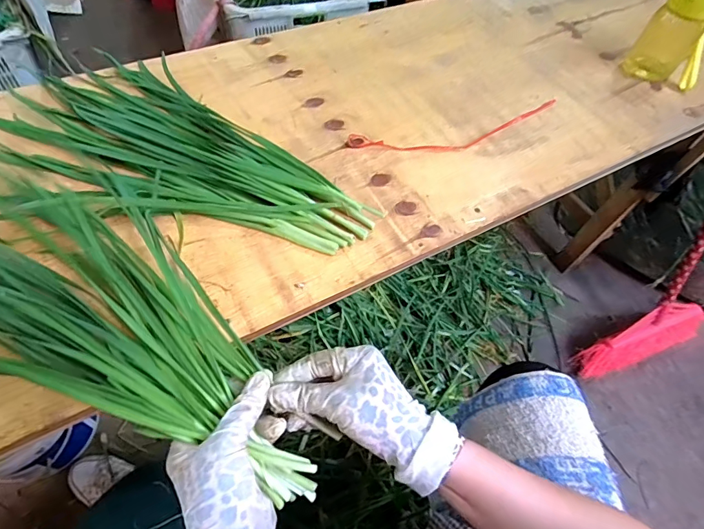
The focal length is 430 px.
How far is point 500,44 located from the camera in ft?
2.390

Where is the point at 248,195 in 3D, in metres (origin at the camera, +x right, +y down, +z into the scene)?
(-0.112, -0.074, 0.460)

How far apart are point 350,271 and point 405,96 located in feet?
1.028

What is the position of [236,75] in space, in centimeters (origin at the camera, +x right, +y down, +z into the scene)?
(-16.8, -27.2, 61.2)

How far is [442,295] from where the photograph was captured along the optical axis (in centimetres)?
112.5

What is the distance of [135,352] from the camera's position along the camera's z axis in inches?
13.11

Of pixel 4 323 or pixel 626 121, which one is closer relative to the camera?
pixel 4 323

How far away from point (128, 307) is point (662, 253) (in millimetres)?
1319

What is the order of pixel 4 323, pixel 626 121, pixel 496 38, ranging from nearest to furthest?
pixel 4 323
pixel 626 121
pixel 496 38

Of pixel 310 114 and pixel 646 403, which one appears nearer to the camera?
pixel 310 114

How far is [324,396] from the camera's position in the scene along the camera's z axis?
32.3 cm

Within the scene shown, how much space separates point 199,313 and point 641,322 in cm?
112.3

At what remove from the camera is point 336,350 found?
0.345m

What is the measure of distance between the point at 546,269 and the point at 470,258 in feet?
1.004

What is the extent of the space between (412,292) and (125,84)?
2.546 ft

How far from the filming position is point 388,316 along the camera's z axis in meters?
1.056

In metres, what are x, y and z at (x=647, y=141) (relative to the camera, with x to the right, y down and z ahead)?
(0.419, -0.175, 0.625)

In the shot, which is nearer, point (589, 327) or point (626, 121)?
point (626, 121)

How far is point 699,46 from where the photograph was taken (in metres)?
0.652

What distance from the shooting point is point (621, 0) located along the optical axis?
2.751ft

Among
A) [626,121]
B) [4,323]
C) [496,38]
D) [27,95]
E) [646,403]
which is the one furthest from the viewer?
[646,403]

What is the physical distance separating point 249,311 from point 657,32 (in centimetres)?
74.8

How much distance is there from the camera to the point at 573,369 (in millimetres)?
1108
